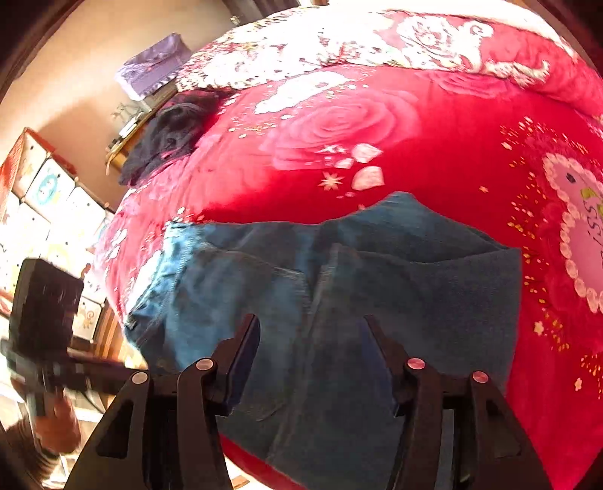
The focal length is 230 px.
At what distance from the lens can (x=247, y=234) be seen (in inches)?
9.57

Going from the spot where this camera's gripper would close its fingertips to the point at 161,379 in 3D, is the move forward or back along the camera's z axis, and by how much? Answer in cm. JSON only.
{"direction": "back", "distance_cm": 6.3}

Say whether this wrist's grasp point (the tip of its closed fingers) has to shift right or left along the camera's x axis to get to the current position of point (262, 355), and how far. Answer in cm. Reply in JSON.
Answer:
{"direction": "left", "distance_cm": 3.9}

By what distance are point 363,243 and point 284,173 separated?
0.572ft

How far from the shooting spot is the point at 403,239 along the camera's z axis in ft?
0.579

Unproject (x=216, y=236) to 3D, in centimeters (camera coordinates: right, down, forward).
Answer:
(-10.5, -2.7, 25.3)

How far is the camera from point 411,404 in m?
0.060

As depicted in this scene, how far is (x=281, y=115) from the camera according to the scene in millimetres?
401

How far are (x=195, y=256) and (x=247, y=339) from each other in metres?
0.182

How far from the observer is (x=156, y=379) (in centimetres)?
6.6

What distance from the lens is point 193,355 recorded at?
0.628 feet

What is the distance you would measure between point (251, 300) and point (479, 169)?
0.931 feet

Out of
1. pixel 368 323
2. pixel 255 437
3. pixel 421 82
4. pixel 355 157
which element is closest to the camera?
pixel 368 323

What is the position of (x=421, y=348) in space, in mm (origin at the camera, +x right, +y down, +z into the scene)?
(80, 63, 141)

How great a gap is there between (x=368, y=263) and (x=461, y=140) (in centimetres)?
22.5

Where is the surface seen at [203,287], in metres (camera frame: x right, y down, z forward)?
(-0.105, 0.028, 0.218)

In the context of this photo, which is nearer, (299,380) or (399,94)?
(299,380)

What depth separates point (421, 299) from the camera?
0.156 m

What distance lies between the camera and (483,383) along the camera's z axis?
0.057 meters

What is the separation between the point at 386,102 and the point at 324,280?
0.330 m

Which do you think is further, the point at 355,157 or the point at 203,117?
the point at 203,117

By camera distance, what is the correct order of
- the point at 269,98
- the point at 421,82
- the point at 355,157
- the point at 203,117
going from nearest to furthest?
the point at 355,157 → the point at 421,82 → the point at 269,98 → the point at 203,117

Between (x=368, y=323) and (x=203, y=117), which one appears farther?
(x=203, y=117)

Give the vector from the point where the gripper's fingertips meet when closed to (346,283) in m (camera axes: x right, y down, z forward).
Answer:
(0.028, -0.019, 0.045)

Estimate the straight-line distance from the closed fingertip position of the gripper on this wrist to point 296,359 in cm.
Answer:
5.8

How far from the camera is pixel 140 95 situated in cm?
104.8

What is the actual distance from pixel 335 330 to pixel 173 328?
171mm
